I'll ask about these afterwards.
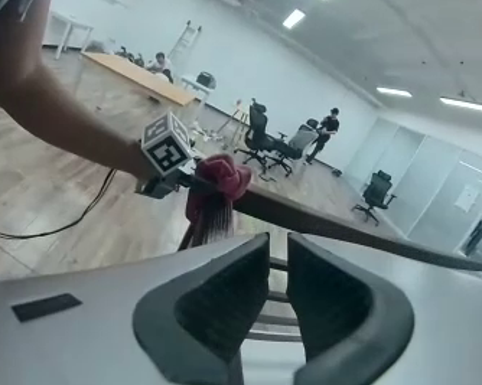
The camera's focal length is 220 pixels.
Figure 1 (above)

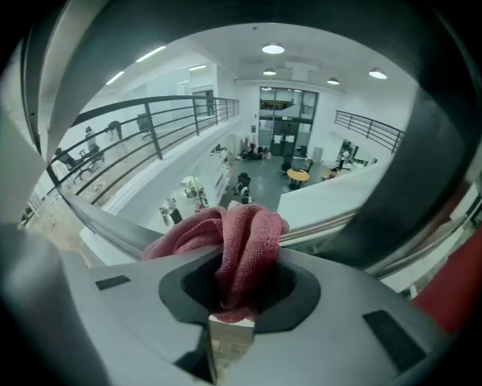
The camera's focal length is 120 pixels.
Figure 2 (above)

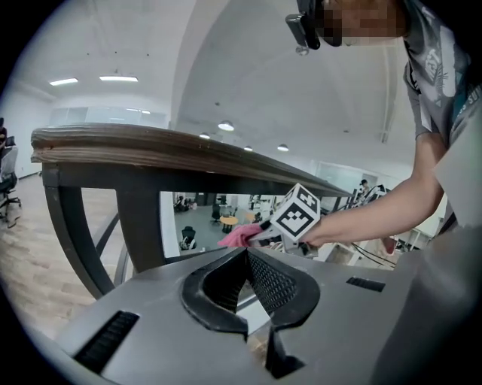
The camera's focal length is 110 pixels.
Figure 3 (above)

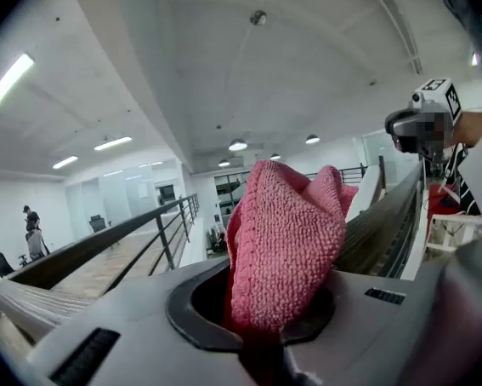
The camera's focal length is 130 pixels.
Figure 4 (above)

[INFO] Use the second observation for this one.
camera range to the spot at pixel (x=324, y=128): 20.0 ft
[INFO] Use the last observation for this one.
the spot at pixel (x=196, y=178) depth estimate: 24.9 ft
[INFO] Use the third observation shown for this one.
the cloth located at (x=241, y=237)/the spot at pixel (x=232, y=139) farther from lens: the spot at pixel (x=232, y=139)
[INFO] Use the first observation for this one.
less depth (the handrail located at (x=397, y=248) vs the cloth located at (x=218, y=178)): the cloth
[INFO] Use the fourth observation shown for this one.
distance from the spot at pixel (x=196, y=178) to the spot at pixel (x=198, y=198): 3.9 ft
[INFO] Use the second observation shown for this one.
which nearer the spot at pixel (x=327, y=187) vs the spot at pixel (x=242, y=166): the spot at pixel (x=327, y=187)
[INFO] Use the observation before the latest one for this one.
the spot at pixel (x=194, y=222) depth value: 21.4 ft
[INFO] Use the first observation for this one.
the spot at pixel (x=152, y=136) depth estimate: 1.2 ft
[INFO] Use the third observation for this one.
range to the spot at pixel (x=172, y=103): 6.7 ft
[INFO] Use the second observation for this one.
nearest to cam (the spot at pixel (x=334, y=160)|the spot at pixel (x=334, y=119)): the spot at pixel (x=334, y=119)
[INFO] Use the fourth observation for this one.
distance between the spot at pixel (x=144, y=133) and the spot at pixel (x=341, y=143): 26.2 ft
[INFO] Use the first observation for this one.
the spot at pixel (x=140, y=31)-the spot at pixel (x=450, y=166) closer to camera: the spot at pixel (x=450, y=166)
